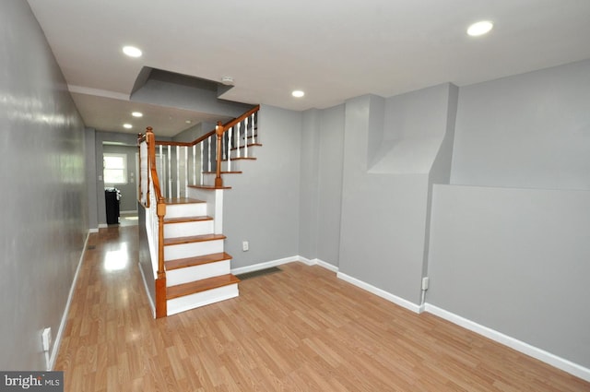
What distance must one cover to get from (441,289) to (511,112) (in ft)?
6.21

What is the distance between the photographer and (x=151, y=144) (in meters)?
3.17

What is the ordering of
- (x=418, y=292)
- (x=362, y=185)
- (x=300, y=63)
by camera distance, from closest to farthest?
1. (x=300, y=63)
2. (x=418, y=292)
3. (x=362, y=185)

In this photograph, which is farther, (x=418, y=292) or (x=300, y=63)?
(x=418, y=292)

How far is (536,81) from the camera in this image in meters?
2.42

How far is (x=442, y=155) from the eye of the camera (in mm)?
2875

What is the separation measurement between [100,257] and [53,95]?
3068 mm

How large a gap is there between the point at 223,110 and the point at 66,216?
260cm

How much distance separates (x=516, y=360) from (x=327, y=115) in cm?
343

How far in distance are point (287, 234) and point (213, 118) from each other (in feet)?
7.89

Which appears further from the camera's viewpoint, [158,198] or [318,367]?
[158,198]

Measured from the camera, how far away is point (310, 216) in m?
4.27

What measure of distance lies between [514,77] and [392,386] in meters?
2.92

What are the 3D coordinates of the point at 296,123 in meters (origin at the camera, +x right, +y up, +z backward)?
(0.02, 1.16, -4.23)

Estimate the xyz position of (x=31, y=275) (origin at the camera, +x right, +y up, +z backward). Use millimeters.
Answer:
(-1555, -468, -1569)

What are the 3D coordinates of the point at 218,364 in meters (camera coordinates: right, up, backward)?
(-0.59, -1.29, -2.03)

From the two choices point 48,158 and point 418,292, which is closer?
point 48,158

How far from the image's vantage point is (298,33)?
1.91 meters

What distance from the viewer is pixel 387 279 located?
3.17 metres

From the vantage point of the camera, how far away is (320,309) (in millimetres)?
2898

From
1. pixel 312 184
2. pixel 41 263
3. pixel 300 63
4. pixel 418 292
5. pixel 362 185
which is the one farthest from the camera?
pixel 312 184

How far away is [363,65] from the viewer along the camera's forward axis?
2.43m

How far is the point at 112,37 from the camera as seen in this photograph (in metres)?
2.04
